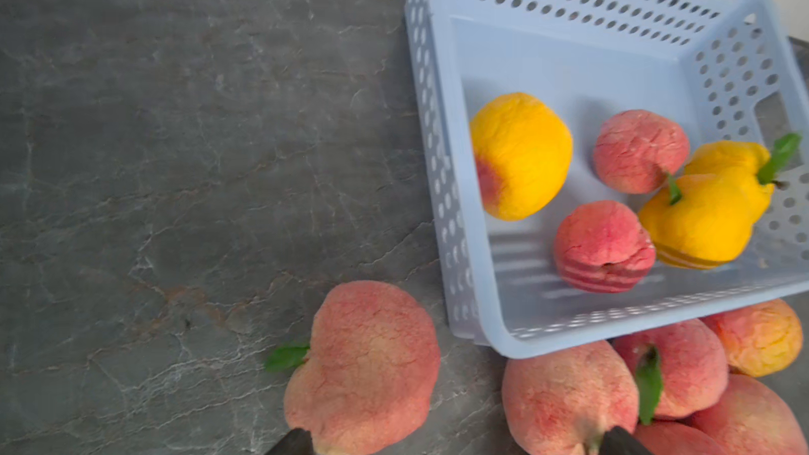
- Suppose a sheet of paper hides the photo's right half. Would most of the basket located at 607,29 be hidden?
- yes
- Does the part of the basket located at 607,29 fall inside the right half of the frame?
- yes
